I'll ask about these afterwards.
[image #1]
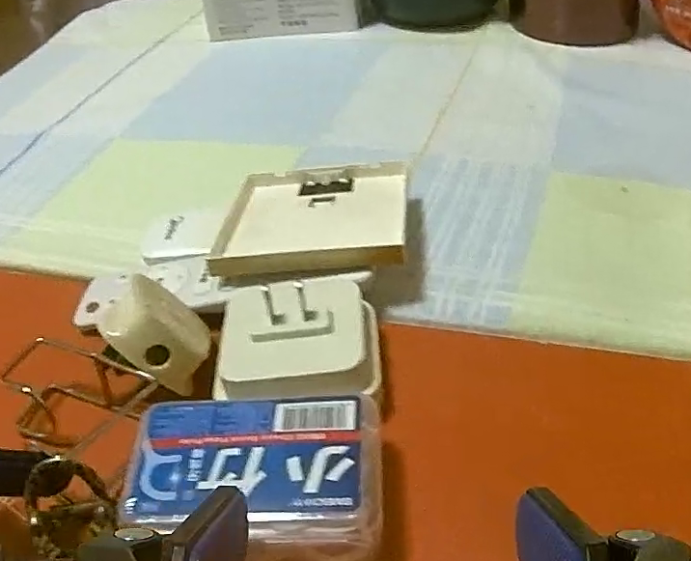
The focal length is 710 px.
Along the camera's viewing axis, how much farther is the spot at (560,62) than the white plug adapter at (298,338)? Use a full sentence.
The difference in camera distance, the spot at (560,62) minus the white plug adapter at (298,338), is 235 mm.

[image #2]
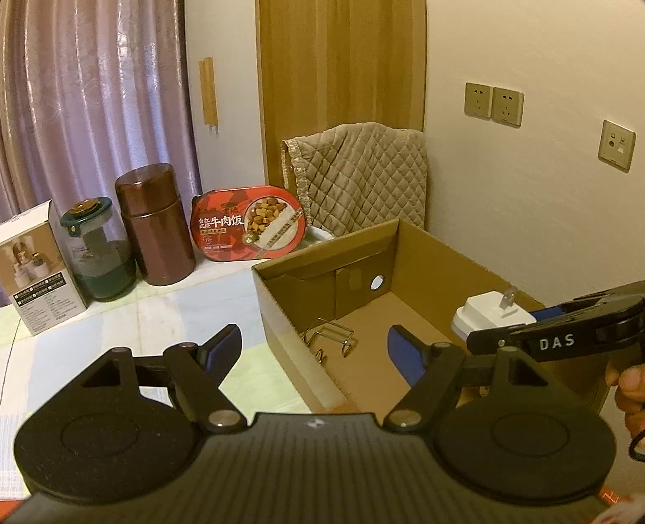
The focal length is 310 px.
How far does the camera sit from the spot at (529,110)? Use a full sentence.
Relative to the camera, the spot at (529,110) sits at a depth of 537 mm.

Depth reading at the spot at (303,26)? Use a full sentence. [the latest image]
The depth of the spot at (303,26) is 498 mm.

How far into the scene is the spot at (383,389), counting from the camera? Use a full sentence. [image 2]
The spot at (383,389) sits 333 mm from the camera.

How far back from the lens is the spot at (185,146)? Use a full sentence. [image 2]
The range from the camera to the spot at (185,146) is 1195 mm.

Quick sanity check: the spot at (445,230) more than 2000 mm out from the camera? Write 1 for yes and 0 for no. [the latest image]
0

